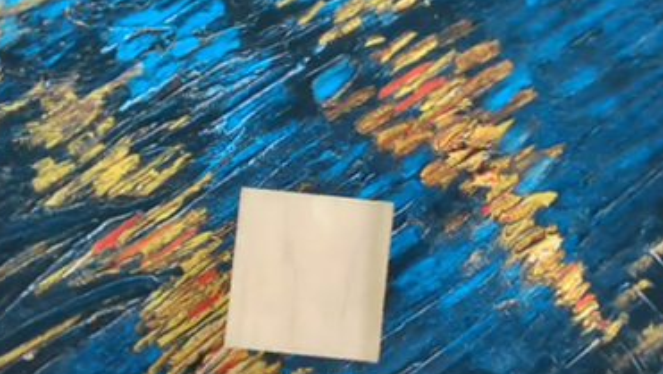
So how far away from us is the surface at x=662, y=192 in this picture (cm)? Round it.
I'd say 37 centimeters.
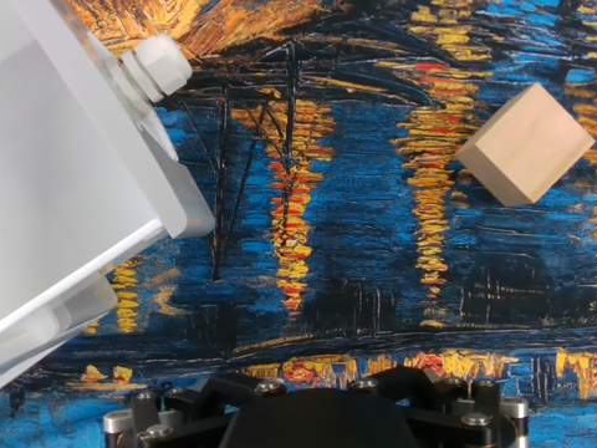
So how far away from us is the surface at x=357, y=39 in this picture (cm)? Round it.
I'd say 45 centimeters.
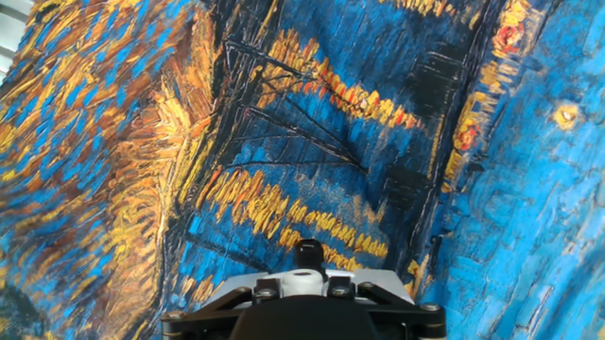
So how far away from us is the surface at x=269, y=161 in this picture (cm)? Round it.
I'd say 40 centimeters.
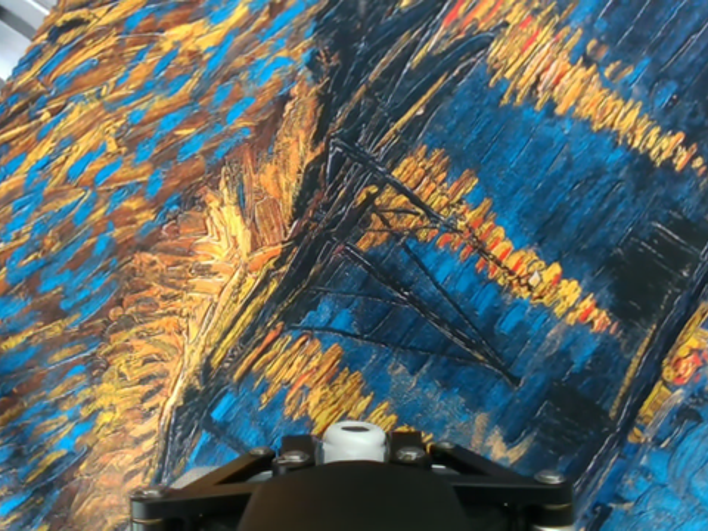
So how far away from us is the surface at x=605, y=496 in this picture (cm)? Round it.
I'd say 38 centimeters.
